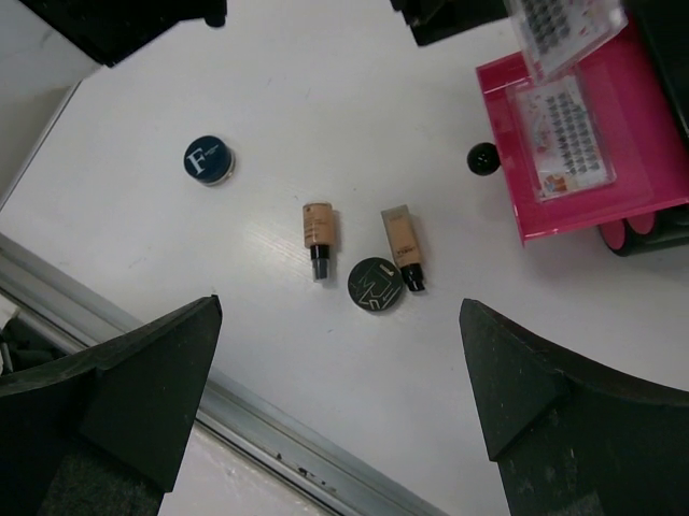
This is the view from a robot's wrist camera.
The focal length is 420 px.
> How far in the gripper's pointing direction does the bottle at (x=319, y=217) lie beyond the fingertips?
27.7 centimeters
> How far left or right should I steer the arm to line up with the bottle at (x=319, y=217)?
left 3.8 centimeters
